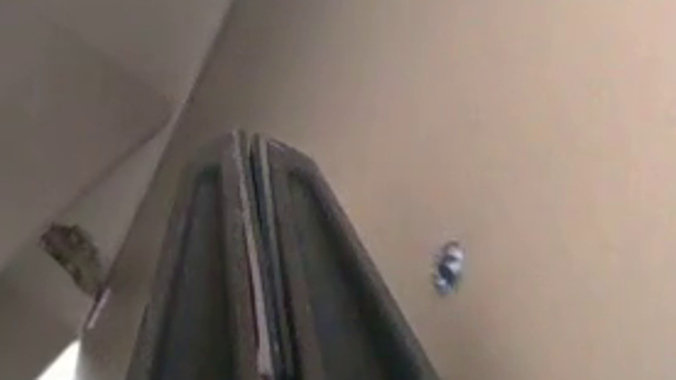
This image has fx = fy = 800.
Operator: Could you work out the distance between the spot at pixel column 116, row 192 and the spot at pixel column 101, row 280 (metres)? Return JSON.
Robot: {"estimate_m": 0.089}
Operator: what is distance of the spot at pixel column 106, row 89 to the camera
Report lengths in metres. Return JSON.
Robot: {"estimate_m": 0.496}
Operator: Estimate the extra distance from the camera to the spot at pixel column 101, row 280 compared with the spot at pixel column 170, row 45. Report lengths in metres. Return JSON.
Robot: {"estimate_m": 0.117}
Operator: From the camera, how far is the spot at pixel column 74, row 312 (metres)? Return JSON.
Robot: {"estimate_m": 0.635}
